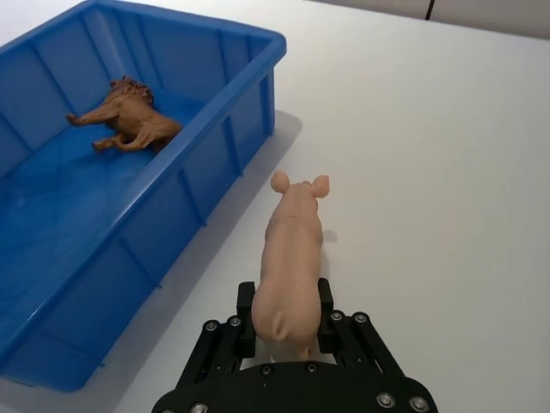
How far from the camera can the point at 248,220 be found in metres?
0.221

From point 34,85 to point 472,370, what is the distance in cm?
33.2

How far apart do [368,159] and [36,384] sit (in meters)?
0.228

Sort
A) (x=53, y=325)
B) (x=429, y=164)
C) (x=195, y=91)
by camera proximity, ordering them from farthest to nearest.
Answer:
(x=195, y=91) → (x=429, y=164) → (x=53, y=325)

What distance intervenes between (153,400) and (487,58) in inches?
15.35

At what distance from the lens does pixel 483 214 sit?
0.706 ft

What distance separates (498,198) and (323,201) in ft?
0.378

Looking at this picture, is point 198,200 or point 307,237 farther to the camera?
point 198,200

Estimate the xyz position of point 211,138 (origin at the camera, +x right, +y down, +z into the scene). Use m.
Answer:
(-0.034, -0.038, 0.189)

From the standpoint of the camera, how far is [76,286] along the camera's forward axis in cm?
12.9

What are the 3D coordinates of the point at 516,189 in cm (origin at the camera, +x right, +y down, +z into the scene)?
(16.3, -1.2, 22.6)

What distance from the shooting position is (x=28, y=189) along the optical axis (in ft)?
0.796

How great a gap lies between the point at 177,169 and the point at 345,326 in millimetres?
104

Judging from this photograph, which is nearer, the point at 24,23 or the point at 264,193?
the point at 264,193

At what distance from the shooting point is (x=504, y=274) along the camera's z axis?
7.49 inches

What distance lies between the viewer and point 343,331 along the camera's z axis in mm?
139

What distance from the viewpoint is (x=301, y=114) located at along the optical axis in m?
0.286

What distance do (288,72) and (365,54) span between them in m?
0.083

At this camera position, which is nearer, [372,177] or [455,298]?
[455,298]

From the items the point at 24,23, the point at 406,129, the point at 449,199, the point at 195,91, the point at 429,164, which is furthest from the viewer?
the point at 24,23

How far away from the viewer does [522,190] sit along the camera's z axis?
225mm

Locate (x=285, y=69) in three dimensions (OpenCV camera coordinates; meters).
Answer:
(0.012, -0.135, 0.331)

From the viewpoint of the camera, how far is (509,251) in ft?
0.651
